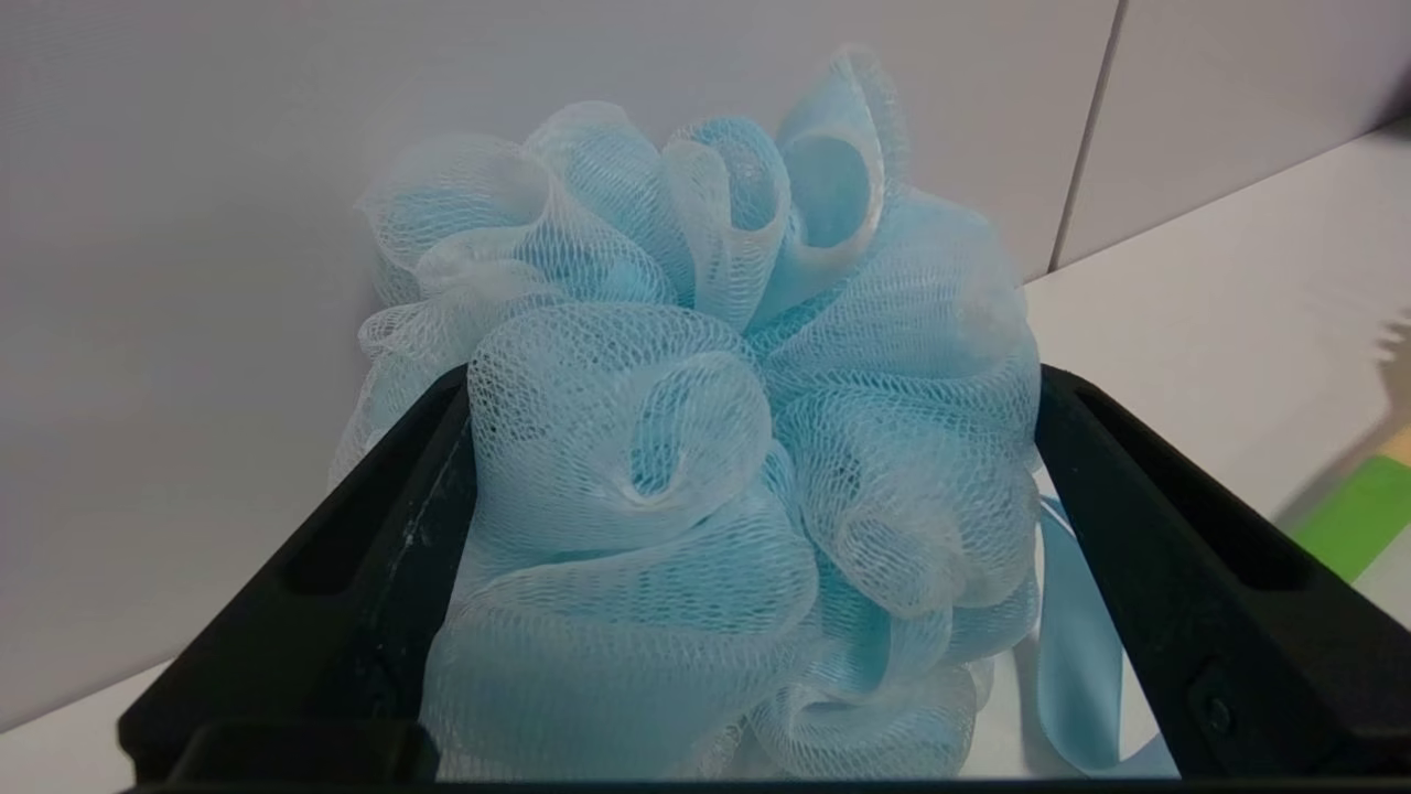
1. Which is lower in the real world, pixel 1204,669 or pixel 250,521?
It's pixel 250,521.
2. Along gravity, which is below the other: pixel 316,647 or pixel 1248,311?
Pixel 1248,311 is lower.
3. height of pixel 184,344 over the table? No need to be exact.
It's 92 millimetres up.
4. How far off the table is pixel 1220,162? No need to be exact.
It's 18 millimetres up.
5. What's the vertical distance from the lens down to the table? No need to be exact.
It's 175 millimetres up.
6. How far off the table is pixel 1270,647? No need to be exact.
Its height is 104 millimetres.
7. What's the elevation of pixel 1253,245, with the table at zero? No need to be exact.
It's 0 millimetres up.
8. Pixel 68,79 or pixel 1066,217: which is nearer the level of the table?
Pixel 1066,217 is lower.
